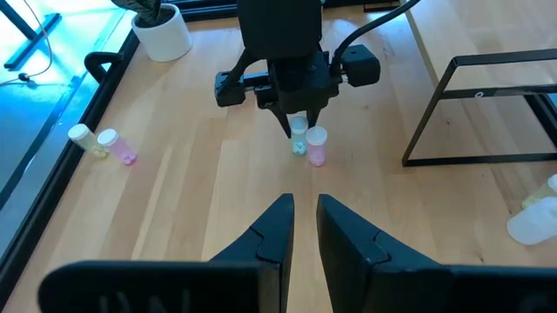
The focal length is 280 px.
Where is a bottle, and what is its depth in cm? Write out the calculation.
Location: (80, 134)
Endpoints: (73, 127), (103, 158)
Size in pixels = √((103 − 73)² + (158 − 127)²) = 43 px
True size ≈ 6.4 cm
Distance = focal length × true size ÷ size in pixels = 280 × 6.4 ÷ 43 = 41.7 cm
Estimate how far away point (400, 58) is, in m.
0.512
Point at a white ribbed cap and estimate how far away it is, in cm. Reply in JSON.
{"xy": [107, 138], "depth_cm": 40.1}
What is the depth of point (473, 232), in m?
0.329
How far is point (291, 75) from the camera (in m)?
0.264
